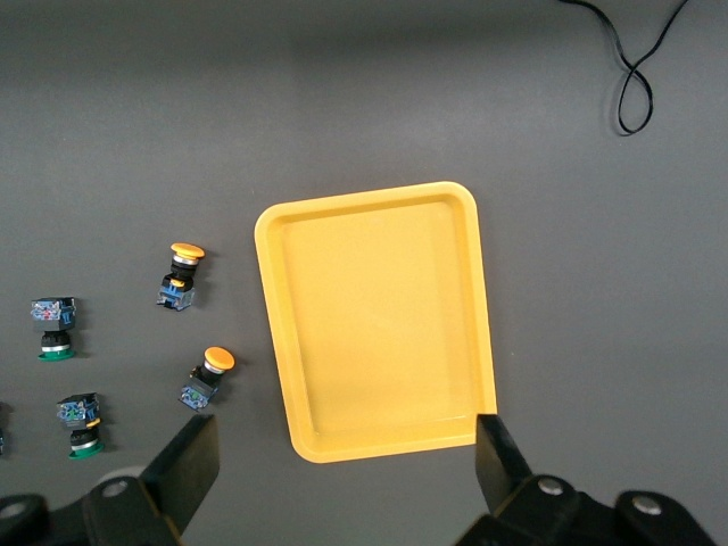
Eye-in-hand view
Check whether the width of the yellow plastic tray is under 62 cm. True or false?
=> true
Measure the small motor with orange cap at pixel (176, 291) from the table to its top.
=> 3.6 cm
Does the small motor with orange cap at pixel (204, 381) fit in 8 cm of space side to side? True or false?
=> true
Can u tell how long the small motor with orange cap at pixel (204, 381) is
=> 8.4 cm
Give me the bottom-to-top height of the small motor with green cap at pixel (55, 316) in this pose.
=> 3.0 cm
